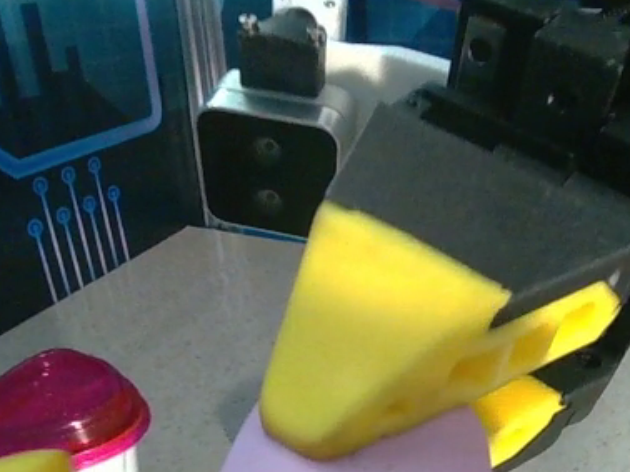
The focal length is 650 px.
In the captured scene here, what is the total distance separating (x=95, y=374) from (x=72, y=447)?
0.05 meters

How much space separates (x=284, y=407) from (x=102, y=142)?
2.250ft

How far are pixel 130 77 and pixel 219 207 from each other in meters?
0.62

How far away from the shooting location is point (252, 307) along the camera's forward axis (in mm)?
663

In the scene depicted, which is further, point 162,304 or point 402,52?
point 162,304

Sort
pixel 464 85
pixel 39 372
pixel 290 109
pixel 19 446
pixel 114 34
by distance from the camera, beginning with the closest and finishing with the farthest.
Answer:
pixel 464 85
pixel 290 109
pixel 19 446
pixel 39 372
pixel 114 34

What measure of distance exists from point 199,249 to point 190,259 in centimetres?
2.8

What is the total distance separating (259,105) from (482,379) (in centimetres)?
9.7

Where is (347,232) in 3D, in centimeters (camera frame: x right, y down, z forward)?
(0.5, 0.0, 10.2)

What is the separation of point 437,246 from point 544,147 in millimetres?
40

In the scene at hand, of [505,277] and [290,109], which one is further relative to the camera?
[290,109]

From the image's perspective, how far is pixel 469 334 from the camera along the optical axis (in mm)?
93

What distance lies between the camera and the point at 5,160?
0.63m

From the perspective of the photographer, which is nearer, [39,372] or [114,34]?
[39,372]

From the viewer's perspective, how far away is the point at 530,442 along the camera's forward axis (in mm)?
144

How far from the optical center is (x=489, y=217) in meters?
0.10

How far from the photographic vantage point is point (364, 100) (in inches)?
6.84

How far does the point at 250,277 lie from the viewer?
725 mm

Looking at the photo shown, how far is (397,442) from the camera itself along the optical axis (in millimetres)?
102

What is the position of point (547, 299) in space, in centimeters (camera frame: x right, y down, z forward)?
(3.6, 1.0, 9.7)

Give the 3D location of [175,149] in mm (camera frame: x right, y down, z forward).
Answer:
(-177, -110, 842)

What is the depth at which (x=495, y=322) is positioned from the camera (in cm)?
9.4

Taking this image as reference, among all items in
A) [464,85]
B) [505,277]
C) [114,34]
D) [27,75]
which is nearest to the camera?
[505,277]
